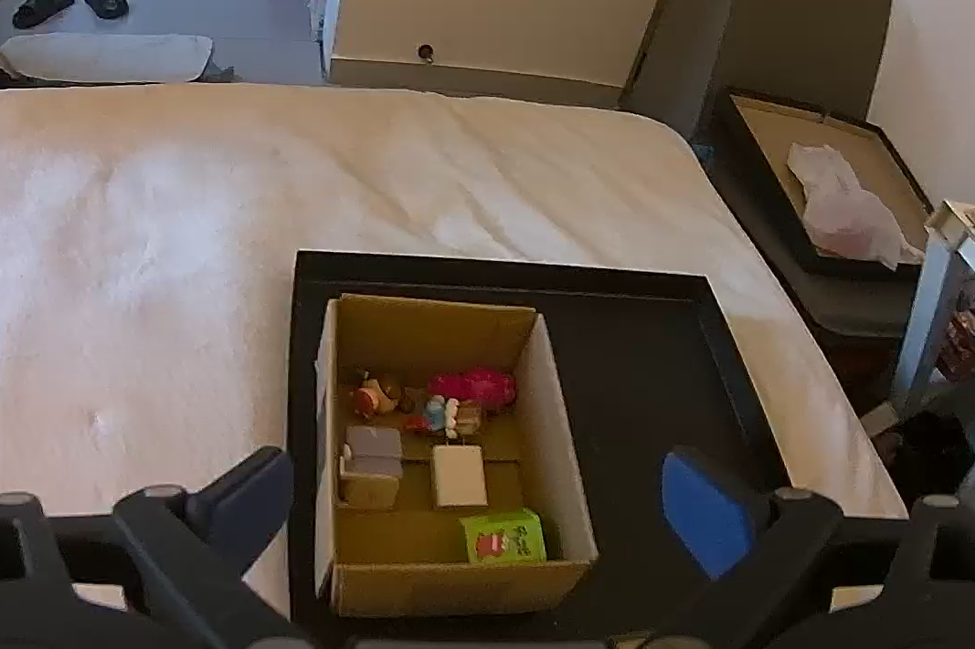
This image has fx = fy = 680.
1. the cardboard box at <403, 334> how wide
I need it in inches. Number only.
6.3
2. How far is the cardboard box at <403, 334> from where the picture was taken? I need it in inches. Number only.
19.6
3. Need depth of the black tray at <651, 371> from the camera. I need it in inches. Number only.
24.7
